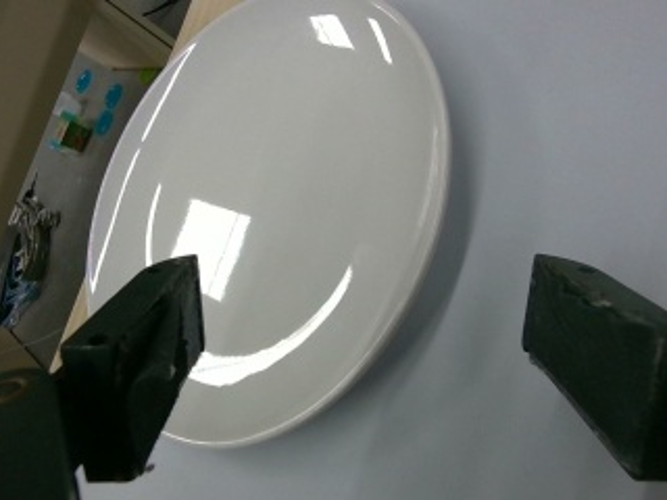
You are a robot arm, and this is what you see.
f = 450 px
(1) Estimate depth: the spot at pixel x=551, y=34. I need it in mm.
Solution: 152mm
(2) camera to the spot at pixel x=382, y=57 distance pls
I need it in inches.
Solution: 7.4in
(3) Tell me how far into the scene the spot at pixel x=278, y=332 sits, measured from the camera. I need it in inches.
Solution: 7.2in
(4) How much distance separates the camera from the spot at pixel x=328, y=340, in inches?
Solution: 6.7in
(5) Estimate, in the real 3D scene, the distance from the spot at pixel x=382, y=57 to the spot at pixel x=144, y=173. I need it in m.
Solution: 0.143m
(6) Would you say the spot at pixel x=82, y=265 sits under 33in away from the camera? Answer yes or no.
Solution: no
